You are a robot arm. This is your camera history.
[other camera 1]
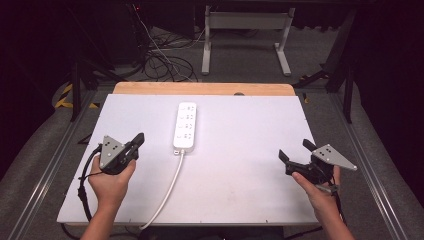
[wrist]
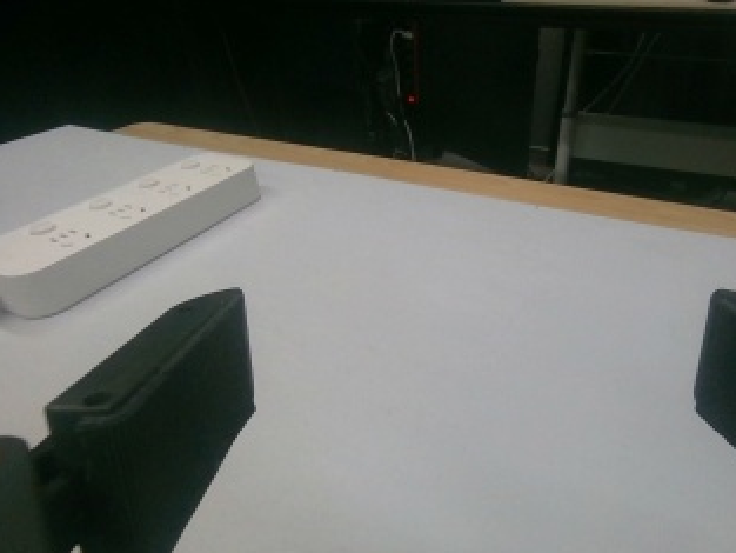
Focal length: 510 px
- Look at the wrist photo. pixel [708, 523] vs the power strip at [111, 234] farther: The power strip at [111, 234].
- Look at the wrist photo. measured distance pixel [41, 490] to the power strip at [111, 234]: 33 cm.
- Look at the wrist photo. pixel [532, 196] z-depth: 47 cm.
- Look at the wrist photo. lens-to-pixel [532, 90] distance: 179 cm.
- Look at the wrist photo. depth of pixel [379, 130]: 191 cm.
